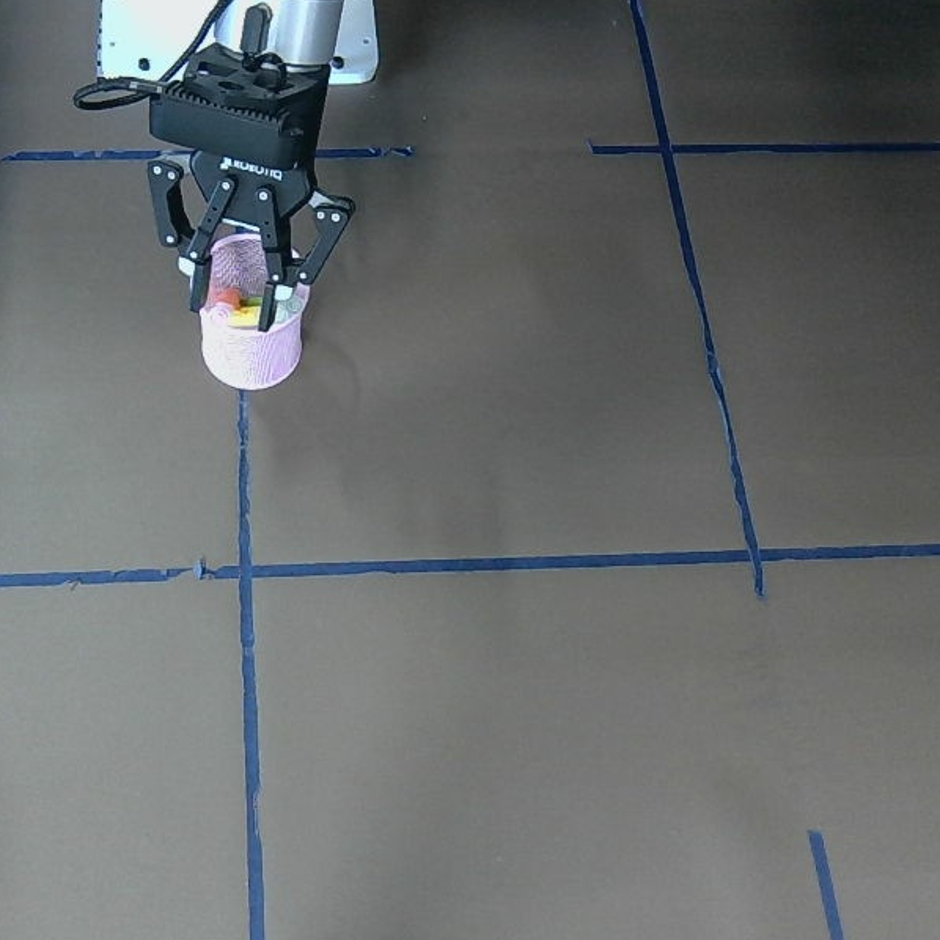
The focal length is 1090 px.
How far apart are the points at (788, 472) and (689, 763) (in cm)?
26.0
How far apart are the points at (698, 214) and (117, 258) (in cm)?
53.0
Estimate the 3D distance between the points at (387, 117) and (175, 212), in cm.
36.5
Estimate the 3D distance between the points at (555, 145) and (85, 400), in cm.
49.6
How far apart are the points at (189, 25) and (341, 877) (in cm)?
76.7
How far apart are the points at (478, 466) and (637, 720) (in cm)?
22.8
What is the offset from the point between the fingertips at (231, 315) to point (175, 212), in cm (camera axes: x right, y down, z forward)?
-3.5, -6.4, -3.7
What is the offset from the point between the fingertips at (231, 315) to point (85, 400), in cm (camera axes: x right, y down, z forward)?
-13.0, 5.5, 12.3
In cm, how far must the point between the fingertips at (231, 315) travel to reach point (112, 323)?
18.9
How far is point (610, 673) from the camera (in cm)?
81.3
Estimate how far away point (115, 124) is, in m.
1.00
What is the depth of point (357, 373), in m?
0.91
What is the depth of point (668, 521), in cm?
87.1
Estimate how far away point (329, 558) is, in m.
0.84
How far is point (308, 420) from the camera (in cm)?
89.0
